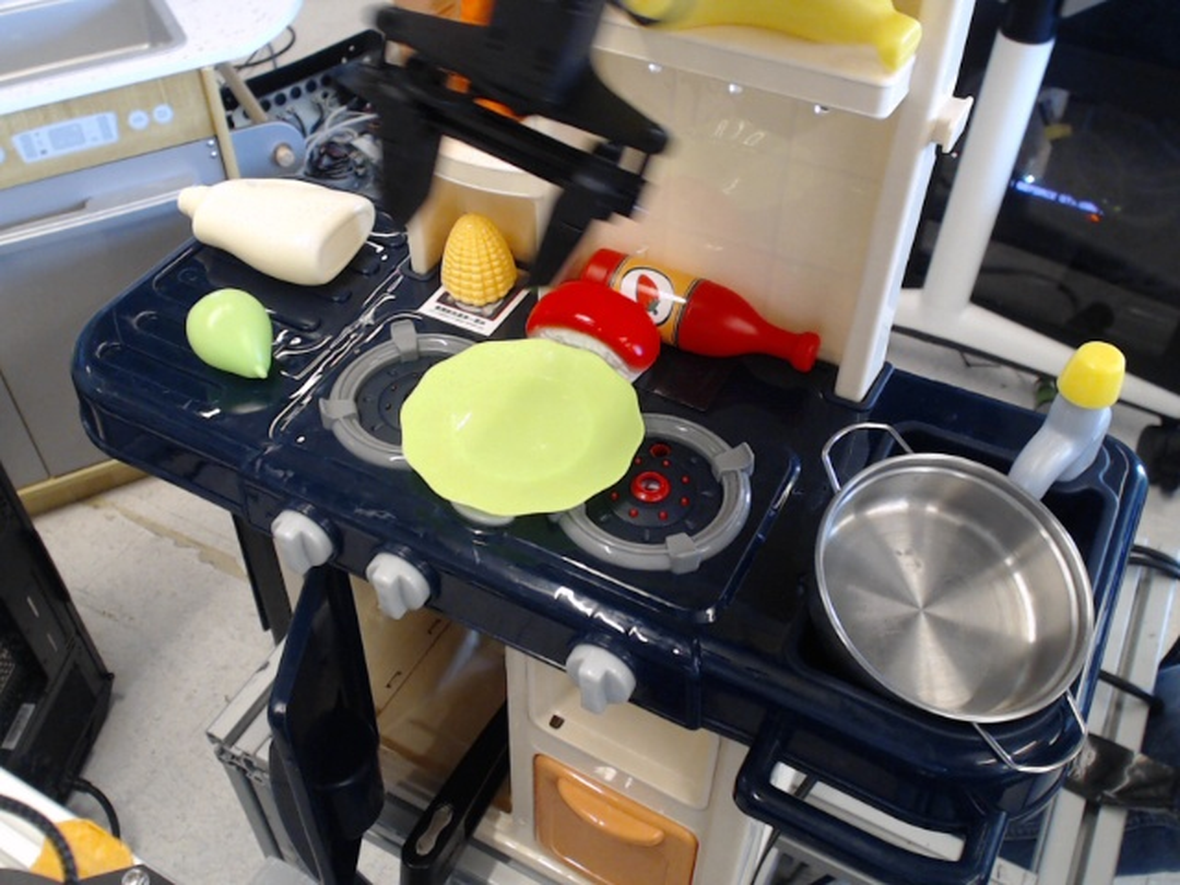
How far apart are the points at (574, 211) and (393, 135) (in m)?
0.06
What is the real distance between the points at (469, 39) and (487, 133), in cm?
3.0
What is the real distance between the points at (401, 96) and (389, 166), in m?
0.03
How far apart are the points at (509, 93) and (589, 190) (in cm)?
3.8
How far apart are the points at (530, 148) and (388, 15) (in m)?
0.06
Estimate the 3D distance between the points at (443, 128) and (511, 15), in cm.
5.2
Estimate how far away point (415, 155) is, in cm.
37.1
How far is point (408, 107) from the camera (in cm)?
35.6
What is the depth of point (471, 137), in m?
0.37
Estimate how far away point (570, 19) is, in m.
0.32
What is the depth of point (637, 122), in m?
0.35
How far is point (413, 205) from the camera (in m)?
0.40
